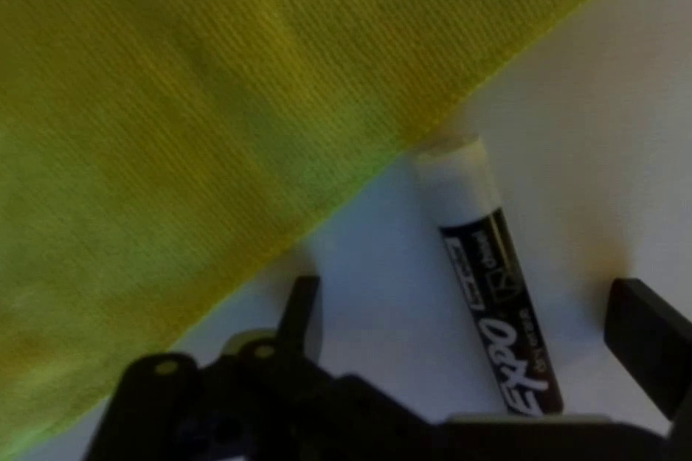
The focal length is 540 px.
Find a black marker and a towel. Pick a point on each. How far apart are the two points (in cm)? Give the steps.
Black marker: at (504, 313), depth ≈ 14.0 cm
Towel: at (111, 137), depth ≈ 13.7 cm
Gap across the image ≈ 11.0 cm
Depth gap = 14.0 - 13.7 = 0.3 cm
Straight-line distance = √(gap across the image² + depth gap²) = √(11.0² + 0.3²) = 11.0 cm
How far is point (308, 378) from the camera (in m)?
0.103
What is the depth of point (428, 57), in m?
0.135
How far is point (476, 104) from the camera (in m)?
0.142
